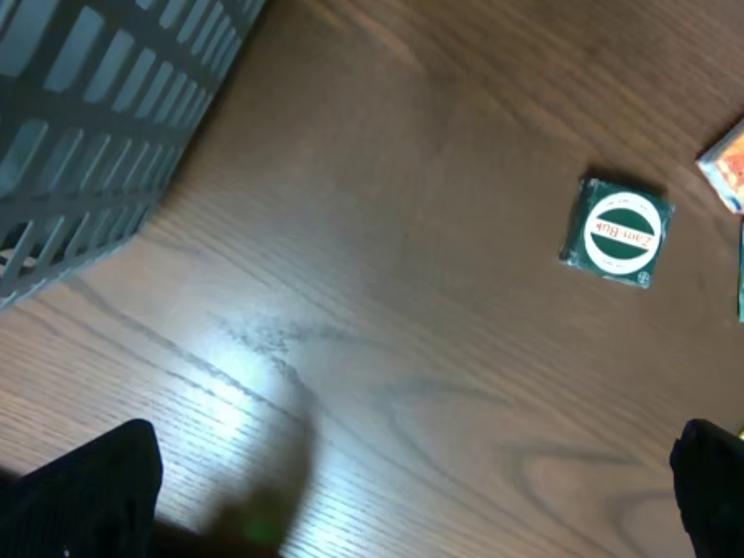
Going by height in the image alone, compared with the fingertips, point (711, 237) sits higher.
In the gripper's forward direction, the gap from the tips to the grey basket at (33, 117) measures 84 mm.
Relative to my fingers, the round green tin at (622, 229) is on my right.
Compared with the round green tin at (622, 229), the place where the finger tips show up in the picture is lower.
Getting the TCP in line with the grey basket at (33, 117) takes 109 mm left and 44 mm up.
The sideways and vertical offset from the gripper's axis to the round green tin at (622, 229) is 144 mm right and 67 mm down.
